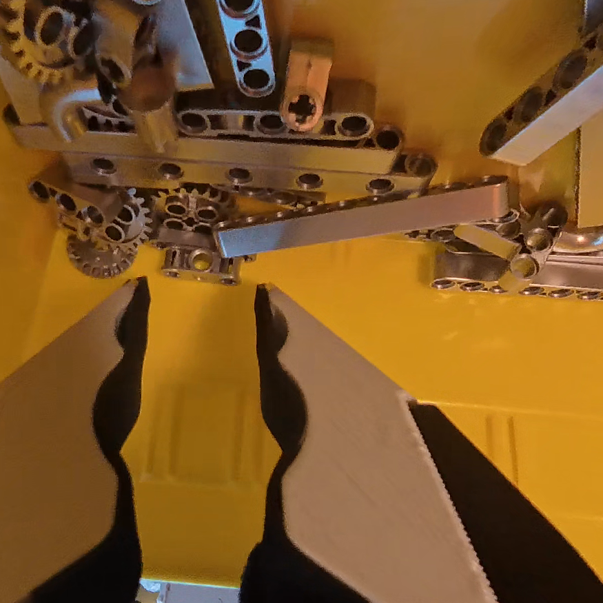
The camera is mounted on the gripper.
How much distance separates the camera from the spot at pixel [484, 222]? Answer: 14.9cm
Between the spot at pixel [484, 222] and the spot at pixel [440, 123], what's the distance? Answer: 3.2cm
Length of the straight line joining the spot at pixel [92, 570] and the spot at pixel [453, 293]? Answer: 13.3cm
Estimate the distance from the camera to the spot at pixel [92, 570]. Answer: 6.2cm
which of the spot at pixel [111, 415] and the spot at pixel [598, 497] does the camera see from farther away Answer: the spot at pixel [598, 497]
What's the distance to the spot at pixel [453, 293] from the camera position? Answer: 17.1cm
